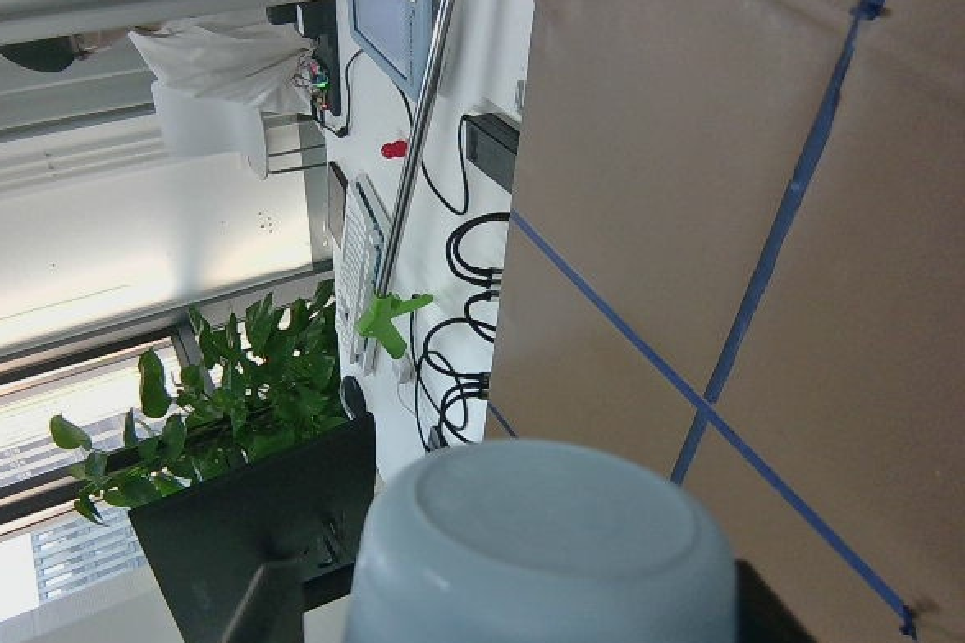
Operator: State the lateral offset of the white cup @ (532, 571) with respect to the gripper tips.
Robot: 0.2 inches to the right
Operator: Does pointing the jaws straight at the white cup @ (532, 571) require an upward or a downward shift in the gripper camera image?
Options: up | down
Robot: up
